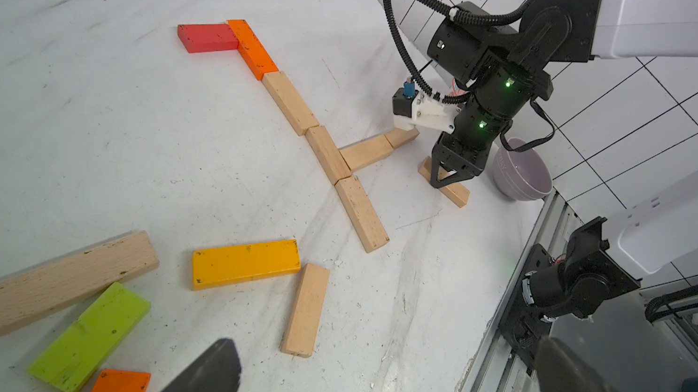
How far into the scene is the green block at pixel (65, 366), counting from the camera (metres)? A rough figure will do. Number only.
0.20
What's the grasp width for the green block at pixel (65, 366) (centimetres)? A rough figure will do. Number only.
3
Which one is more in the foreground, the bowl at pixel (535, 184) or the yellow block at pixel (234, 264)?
yellow block
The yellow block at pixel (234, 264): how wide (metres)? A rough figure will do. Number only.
0.03
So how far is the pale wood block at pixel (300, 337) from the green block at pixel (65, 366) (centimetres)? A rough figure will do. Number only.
15
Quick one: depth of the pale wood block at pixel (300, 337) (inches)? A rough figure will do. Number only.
11
